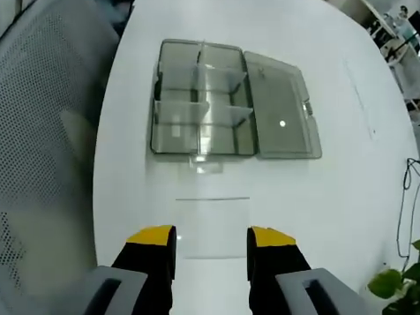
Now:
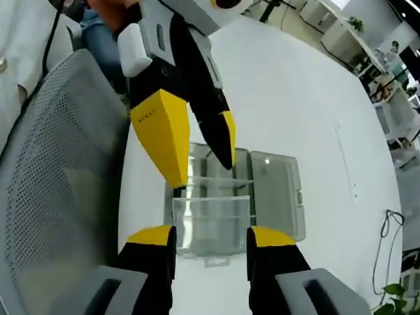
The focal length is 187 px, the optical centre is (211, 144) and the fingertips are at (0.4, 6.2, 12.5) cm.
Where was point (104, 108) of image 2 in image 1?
[92, 28]
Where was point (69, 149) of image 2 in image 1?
[54, 61]
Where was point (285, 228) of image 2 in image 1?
[295, 141]
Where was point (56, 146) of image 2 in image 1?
[42, 56]
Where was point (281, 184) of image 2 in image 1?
[285, 92]
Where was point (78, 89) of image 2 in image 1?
[66, 7]
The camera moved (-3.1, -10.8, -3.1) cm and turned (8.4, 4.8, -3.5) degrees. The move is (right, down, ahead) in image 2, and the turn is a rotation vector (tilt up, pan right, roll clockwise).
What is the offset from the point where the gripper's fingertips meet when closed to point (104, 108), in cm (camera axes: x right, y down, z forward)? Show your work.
In image 1: (92, 28)
Lens distortion: too large to triangulate
Estimated depth: about 24.5 cm
Right of the camera: about -16.1 cm
Down from the camera: about -5.5 cm
From the fingertips = (right, down, depth) - fingertips = (-16.1, -5.5, 24.5) - (0.4, 6.2, 12.5) = (-16.5, -11.7, 12.0) cm
Is that point where the fingertips would close? no
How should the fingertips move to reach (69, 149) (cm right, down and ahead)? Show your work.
In image 1: (54, 61)
Lens distortion: too large to triangulate
Estimated depth: about 19.2 cm
Right of the camera: about -18.5 cm
Down from the camera: about 0.6 cm
From the fingertips = (right, down, depth) - fingertips = (-18.5, 0.6, 19.2) - (0.4, 6.2, 12.5) = (-18.9, -5.6, 6.7) cm
Is that point where the fingertips would close? no
